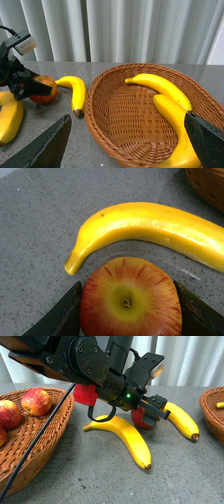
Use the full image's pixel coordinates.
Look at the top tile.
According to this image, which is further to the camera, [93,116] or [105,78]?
[105,78]

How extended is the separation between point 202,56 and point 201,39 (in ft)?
0.257

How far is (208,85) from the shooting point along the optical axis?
0.466 meters

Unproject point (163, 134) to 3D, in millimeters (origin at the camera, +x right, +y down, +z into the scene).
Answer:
(99, 94, 270)

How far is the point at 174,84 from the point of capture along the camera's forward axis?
0.366m

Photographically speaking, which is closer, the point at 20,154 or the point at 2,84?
the point at 20,154

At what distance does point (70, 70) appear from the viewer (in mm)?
557

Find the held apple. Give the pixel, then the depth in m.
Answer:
(44, 99), 0.338 m

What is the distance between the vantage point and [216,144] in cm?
7.3

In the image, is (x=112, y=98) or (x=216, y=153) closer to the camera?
(x=216, y=153)

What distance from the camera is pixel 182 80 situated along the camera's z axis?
36.7 cm

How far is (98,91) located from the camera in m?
0.327

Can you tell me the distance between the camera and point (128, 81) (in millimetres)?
408

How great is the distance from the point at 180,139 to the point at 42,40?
66.0 centimetres

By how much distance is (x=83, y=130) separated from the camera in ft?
0.952

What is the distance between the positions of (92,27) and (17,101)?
40.1cm

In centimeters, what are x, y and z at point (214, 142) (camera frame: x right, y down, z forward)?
(5.5, 3.1, 7.4)

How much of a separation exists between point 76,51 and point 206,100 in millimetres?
538
